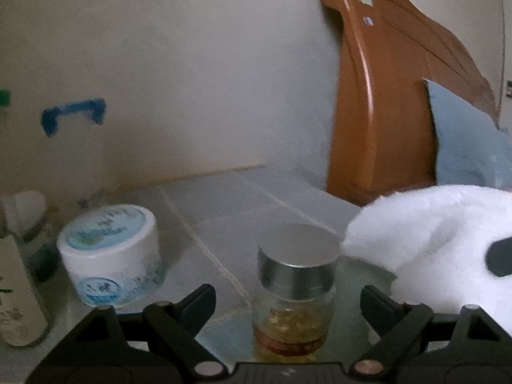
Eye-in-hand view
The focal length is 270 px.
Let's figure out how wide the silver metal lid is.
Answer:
0.035 m
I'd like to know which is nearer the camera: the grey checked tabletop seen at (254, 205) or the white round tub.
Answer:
The white round tub
